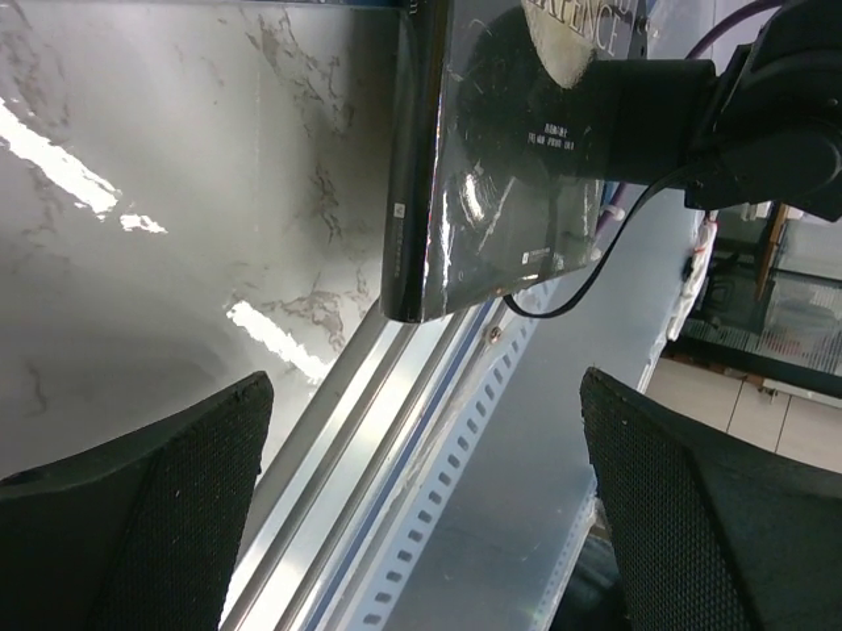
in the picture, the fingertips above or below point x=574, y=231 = below
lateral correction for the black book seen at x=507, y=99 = right by 3 centimeters
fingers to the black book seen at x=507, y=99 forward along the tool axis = 8 centimeters
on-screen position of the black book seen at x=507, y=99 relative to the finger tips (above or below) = above
